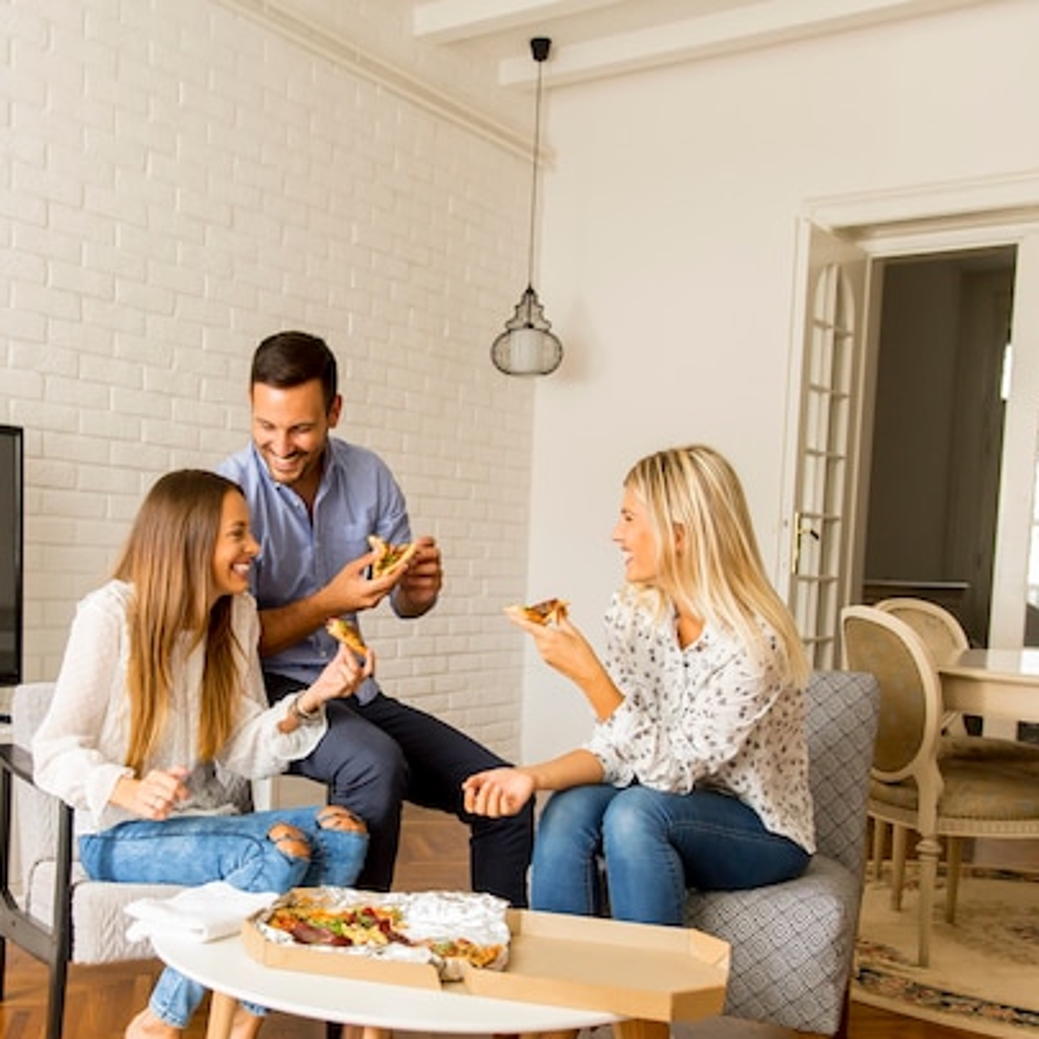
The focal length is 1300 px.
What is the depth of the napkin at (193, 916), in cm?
178.6
